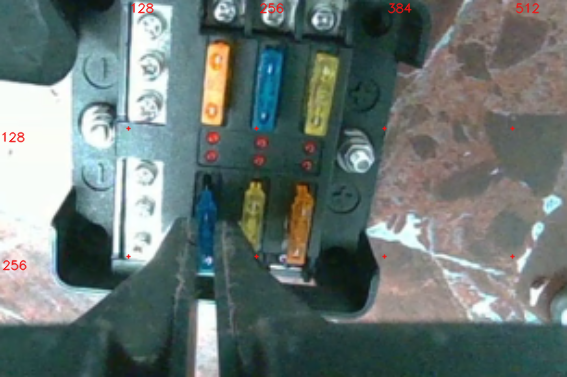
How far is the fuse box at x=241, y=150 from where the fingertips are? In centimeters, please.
roughly 2.4 cm
